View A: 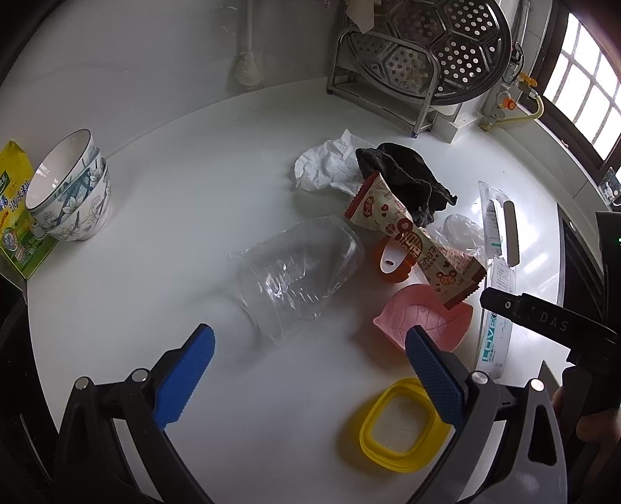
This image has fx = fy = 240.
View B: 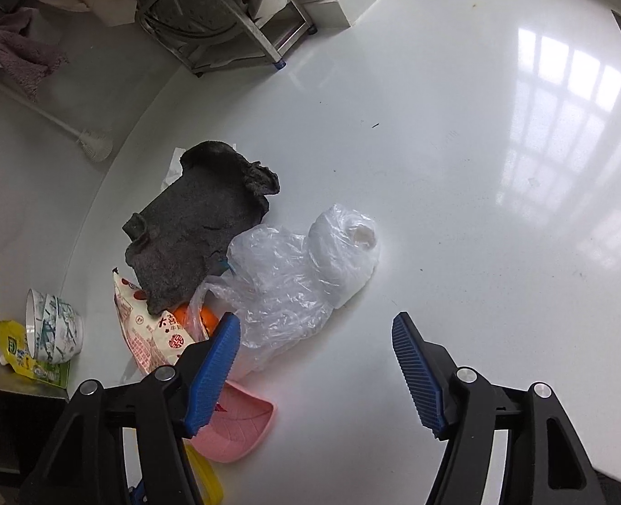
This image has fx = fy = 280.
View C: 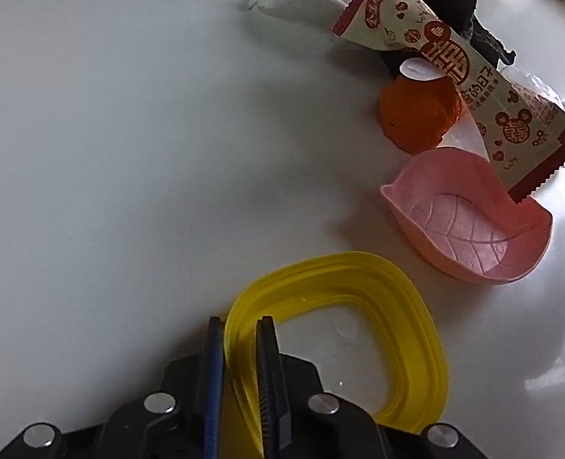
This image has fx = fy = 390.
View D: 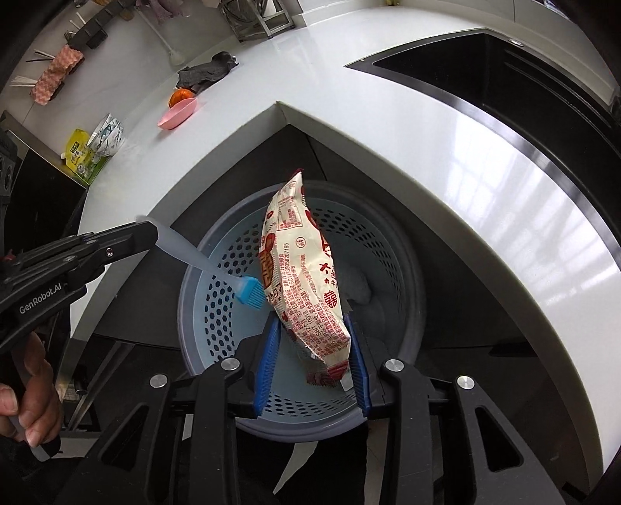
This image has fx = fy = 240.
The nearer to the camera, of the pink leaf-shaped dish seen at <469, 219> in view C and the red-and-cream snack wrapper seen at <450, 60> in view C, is the red-and-cream snack wrapper.
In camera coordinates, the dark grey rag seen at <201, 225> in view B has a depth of nineteen centimetres.
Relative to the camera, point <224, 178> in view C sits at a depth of sixteen centimetres.
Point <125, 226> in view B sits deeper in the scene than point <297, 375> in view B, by four centimetres.
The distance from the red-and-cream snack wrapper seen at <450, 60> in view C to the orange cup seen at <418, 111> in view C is three centimetres.
